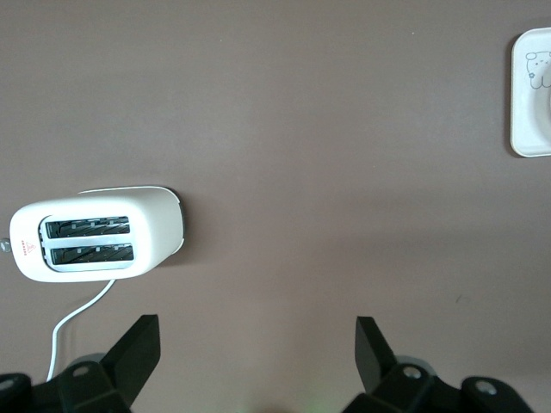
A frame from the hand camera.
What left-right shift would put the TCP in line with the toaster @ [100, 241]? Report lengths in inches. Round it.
11 inches to the left
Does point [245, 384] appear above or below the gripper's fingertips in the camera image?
below
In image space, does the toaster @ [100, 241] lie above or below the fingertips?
above
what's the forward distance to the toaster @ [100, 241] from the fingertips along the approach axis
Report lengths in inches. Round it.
approximately 14 inches
